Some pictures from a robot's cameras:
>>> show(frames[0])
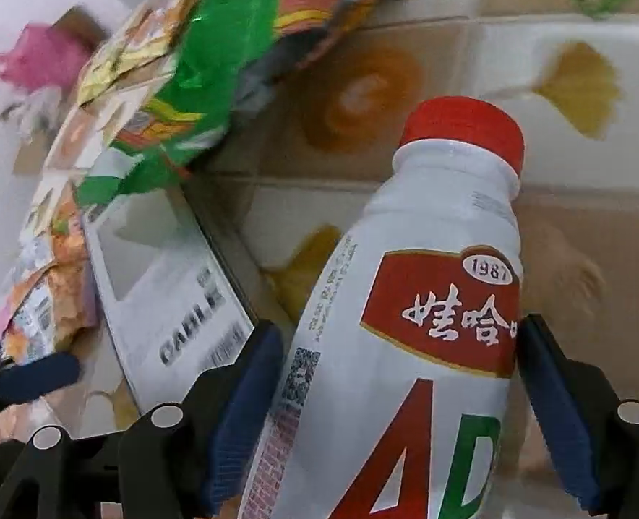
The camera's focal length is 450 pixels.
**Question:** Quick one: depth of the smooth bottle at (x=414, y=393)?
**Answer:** 8.9 cm

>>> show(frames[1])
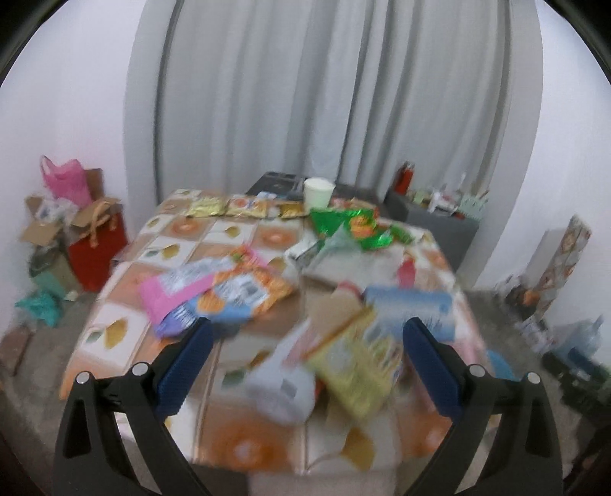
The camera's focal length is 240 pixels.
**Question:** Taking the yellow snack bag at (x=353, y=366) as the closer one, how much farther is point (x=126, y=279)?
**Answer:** 9.5 cm

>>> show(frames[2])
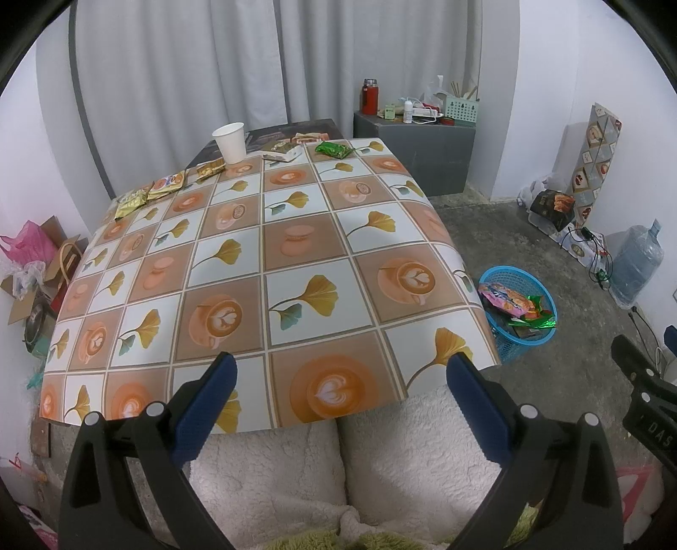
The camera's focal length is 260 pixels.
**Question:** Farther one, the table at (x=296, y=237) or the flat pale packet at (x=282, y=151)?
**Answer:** the flat pale packet

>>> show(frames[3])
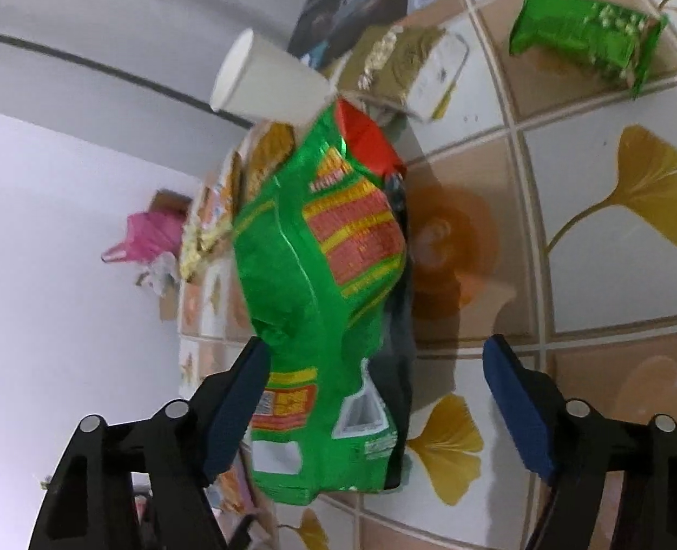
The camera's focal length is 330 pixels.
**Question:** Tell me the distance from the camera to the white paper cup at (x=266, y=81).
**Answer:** 22.5 cm

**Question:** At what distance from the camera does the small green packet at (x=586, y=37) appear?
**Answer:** 7.8 cm

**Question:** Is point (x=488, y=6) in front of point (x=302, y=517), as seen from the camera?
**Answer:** yes

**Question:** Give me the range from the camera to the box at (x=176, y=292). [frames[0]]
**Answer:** 19.8 cm

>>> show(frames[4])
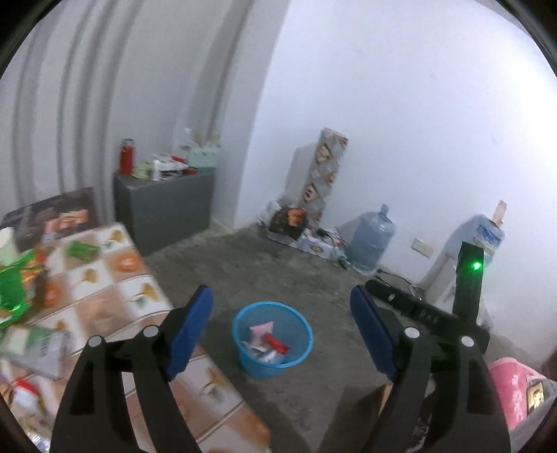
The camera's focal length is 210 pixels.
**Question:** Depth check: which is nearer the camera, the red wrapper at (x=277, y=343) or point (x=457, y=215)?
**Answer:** the red wrapper at (x=277, y=343)

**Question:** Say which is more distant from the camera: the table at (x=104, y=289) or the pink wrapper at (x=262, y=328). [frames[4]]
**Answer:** the pink wrapper

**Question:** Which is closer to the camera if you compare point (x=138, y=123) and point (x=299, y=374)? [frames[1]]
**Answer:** point (x=299, y=374)

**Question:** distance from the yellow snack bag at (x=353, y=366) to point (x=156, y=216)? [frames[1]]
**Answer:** 49.9 cm

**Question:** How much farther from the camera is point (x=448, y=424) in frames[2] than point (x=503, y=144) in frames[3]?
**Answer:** 5.9 cm

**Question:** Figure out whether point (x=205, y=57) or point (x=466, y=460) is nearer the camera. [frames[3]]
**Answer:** point (x=466, y=460)

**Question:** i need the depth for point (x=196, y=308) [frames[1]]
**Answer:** 25.6 cm

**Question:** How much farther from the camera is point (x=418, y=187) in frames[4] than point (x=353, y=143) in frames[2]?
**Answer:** 68.8 cm

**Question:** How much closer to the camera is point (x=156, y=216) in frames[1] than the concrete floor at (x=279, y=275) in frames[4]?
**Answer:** 73.0 cm

